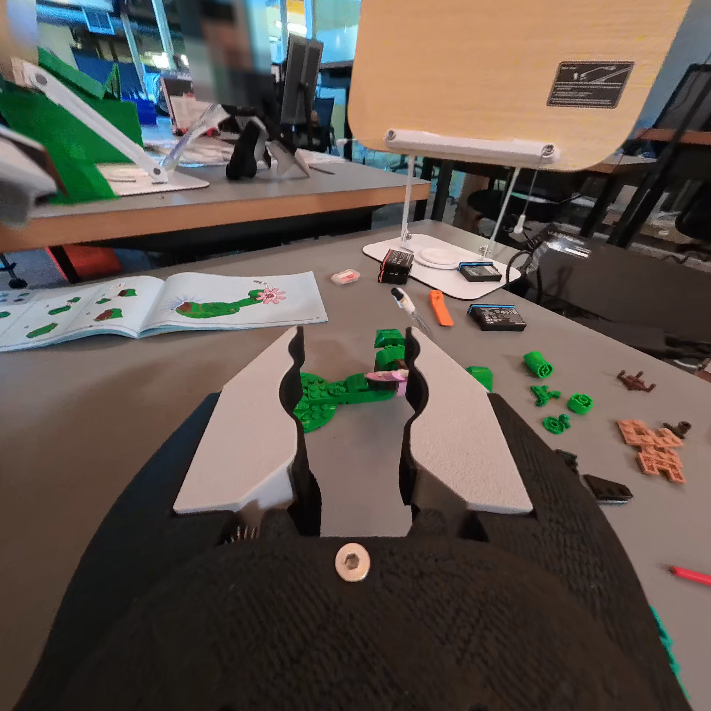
measured depth of the spot at (520, 104) (cm) = 35
depth reading for the spot at (237, 520) (cm) = 6
farther from viewpoint the spot at (383, 104) vs the spot at (60, 34) = spot at (60, 34)
the spot at (520, 104)–the spot at (242, 343) distance (cm) = 42
the spot at (154, 277) camera range (cm) = 40
